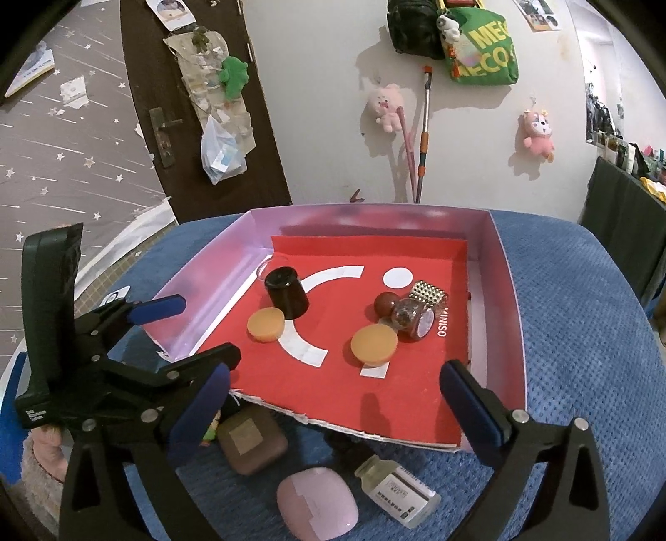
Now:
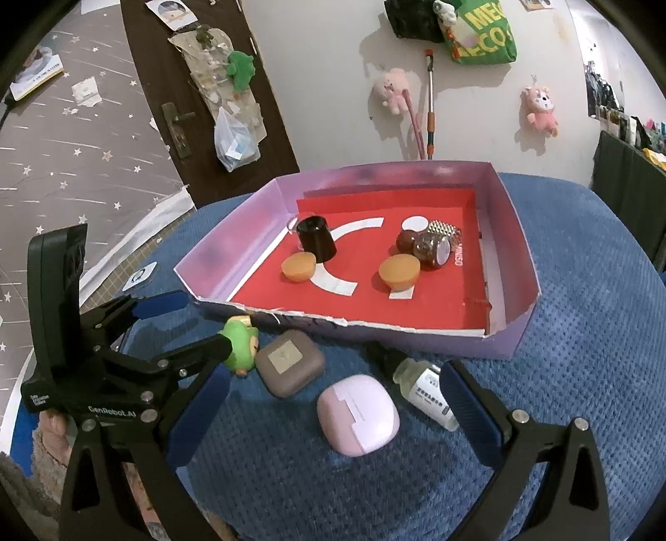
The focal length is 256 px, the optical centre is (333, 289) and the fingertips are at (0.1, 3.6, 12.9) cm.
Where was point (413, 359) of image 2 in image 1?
[379, 456]
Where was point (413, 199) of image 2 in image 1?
[398, 247]
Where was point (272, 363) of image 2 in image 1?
[232, 441]
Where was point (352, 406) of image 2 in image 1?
[310, 503]
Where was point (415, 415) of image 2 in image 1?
[375, 508]
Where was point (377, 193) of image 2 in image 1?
[359, 237]
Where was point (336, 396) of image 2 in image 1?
[295, 490]
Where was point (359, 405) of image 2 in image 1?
[317, 503]
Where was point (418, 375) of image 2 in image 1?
[381, 477]
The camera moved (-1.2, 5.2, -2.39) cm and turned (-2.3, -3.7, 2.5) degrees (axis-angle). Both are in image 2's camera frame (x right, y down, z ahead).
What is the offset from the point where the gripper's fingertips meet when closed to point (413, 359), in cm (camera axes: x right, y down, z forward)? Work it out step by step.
In image 1: (379, 456)
Lens distortion: too large to triangulate
Depth by eye: about 15.9 cm
Right of the camera: about 5.3 cm
Down from the camera: about 4.6 cm
From the fingertips = (right, down, depth) - fingertips = (5.3, 4.6, 15.9) - (0.1, 3.6, 12.9) = (5.2, 1.0, 3.0) cm
Would the fingertips close on that exact spot? no
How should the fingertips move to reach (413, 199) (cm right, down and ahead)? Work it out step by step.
In image 1: (398, 247)
Lens distortion: too large to triangulate
Depth by eye: about 30.4 cm
Right of the camera: about 10.3 cm
Down from the camera: about -11.5 cm
From the fingertips = (right, down, depth) - fingertips = (10.3, -11.5, 30.4) - (0.1, 3.6, 12.9) = (10.2, -15.1, 17.5) cm
Would the fingertips close on that exact spot? no
